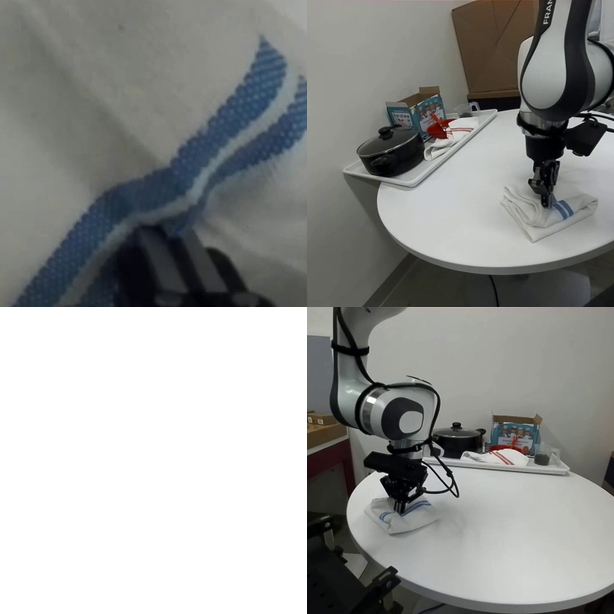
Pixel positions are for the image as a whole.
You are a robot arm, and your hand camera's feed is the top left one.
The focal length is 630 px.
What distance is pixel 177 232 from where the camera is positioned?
0.16 m

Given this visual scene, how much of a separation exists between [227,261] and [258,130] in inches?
1.32

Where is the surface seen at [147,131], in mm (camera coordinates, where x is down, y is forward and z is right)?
(-5, 160, -2)

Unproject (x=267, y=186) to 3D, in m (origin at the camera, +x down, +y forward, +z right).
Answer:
(0.009, 0.170, 0.029)

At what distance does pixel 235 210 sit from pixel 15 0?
7.7cm

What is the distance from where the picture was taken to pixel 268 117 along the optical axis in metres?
0.17

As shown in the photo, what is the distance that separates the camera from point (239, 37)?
164 mm

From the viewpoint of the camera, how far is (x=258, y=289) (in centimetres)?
17.5

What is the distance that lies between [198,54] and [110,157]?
3.3 centimetres

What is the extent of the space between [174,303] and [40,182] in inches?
2.03

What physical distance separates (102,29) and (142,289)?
6.3 cm

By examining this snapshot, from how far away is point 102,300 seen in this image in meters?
0.17

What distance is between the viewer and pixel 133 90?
0.521 ft

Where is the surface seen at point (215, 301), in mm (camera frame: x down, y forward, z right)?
(31, 135, 13)

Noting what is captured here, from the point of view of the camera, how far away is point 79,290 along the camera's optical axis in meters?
0.17

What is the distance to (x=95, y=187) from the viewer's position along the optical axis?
164 millimetres

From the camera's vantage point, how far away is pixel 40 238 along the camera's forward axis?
0.16 metres
